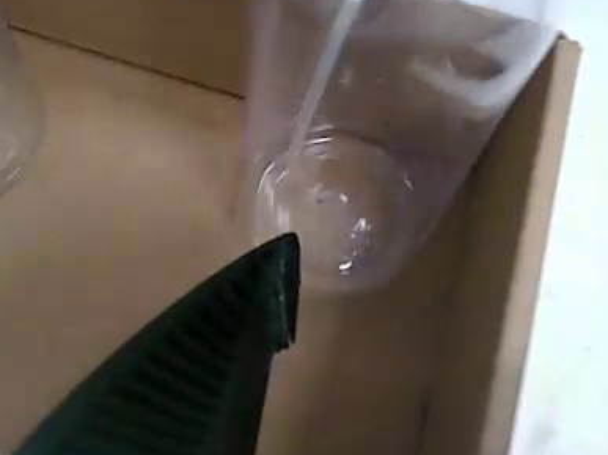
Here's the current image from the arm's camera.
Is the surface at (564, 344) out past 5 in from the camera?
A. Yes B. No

A

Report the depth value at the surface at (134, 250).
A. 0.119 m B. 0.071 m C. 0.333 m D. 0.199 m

D

